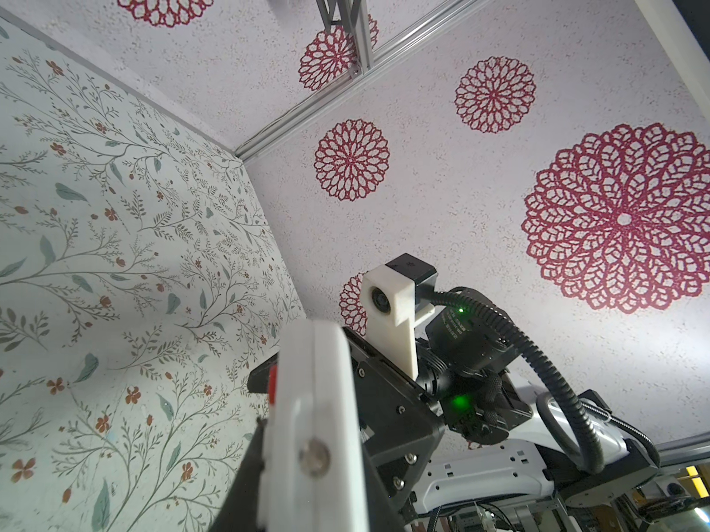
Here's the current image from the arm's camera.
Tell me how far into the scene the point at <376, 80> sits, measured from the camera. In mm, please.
803
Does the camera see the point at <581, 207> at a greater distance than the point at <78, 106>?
yep
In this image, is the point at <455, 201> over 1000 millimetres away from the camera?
nope
